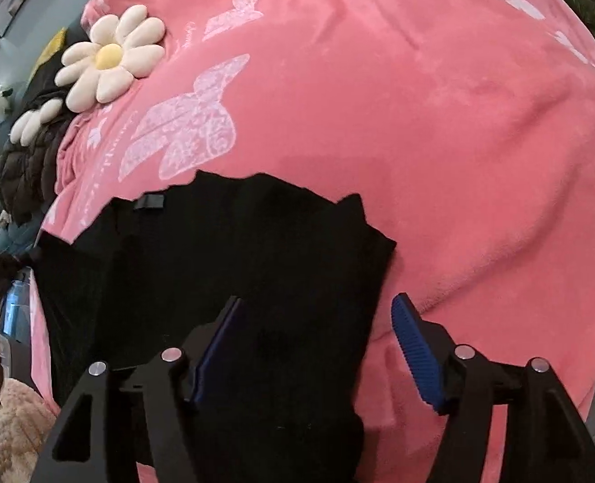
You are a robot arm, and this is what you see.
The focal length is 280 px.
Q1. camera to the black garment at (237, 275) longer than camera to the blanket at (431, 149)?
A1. no

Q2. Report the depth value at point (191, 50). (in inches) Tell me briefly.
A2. About 24.5 in.

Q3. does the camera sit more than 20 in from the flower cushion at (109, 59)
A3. yes

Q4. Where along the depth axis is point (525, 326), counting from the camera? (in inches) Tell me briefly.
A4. Roughly 5.5 in from the viewpoint.

